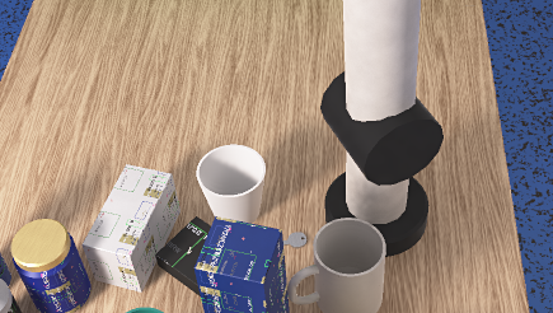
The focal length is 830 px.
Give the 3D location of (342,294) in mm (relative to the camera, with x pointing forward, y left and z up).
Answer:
(910, -71, -150)

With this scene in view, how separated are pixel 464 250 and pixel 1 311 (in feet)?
1.78

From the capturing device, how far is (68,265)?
0.92 m

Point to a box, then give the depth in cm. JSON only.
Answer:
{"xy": [245, 295], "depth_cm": 79.0}

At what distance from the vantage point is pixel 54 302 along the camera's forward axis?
0.94m

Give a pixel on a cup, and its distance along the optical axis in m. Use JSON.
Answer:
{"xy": [230, 180], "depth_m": 1.071}

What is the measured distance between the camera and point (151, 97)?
1.22 m

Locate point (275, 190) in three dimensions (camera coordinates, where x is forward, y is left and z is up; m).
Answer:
(1.089, 0.002, -0.044)

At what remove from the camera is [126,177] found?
1.02m

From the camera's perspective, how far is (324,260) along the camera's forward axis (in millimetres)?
970

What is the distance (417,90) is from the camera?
3.920 feet

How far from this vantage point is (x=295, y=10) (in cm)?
133.2

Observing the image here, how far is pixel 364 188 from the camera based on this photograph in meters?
0.96
